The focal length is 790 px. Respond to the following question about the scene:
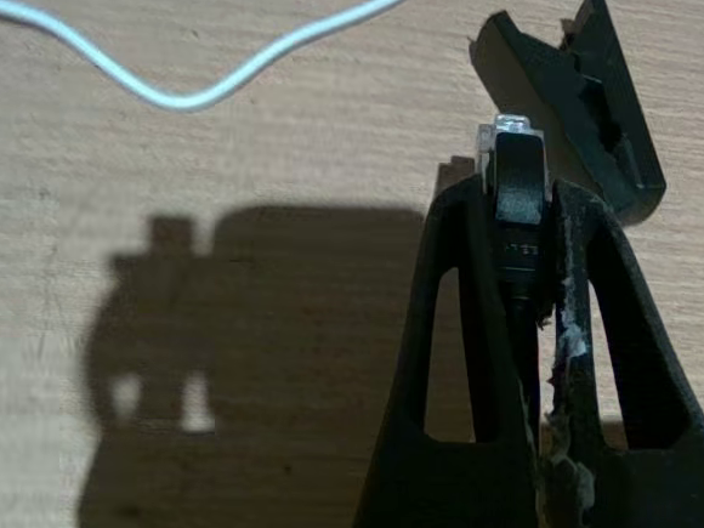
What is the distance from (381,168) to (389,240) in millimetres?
18

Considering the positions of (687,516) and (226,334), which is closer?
(687,516)

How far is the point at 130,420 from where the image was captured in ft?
0.53

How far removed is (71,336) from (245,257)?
3.8 cm

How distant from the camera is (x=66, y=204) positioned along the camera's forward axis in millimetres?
175

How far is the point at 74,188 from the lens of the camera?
0.578 ft

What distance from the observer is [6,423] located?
0.529ft

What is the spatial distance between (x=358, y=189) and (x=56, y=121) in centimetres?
6.7

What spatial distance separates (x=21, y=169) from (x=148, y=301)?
0.04 meters

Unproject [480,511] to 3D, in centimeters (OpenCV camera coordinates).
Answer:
(1.2, 2.3, 7.3)

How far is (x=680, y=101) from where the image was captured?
200 mm

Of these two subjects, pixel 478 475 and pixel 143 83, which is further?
pixel 143 83

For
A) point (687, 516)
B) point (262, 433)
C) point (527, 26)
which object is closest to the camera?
point (687, 516)

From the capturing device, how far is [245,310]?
170 mm

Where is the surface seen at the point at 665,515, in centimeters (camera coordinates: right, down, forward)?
(2.9, 2.3, 7.1)

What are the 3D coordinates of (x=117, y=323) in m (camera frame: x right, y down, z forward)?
(-0.048, 0.012, 0.168)

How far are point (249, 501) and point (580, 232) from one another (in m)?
0.09

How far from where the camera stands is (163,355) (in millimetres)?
166

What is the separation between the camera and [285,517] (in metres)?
0.15

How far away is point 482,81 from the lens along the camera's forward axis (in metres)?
0.19

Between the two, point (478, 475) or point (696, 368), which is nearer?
point (478, 475)

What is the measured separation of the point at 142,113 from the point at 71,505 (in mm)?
84

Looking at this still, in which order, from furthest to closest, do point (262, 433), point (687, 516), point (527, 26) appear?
point (527, 26)
point (262, 433)
point (687, 516)
